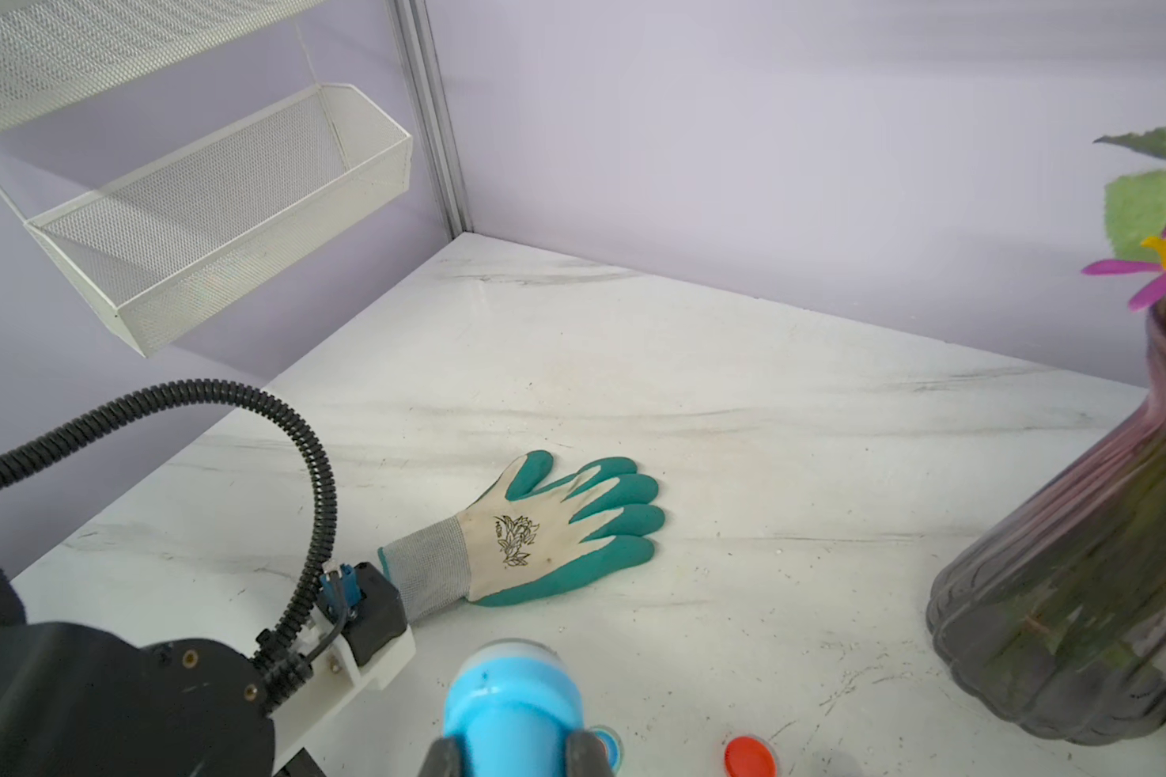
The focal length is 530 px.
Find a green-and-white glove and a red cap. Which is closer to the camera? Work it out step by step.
Green-and-white glove: pixel (537, 540), depth: about 41.5 cm
Red cap: pixel (748, 758), depth: about 30.3 cm
Compare the depths: 30.3 < 41.5
Closer to the camera: red cap
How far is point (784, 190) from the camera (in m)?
0.516
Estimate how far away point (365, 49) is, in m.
0.641
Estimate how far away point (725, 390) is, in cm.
49.5
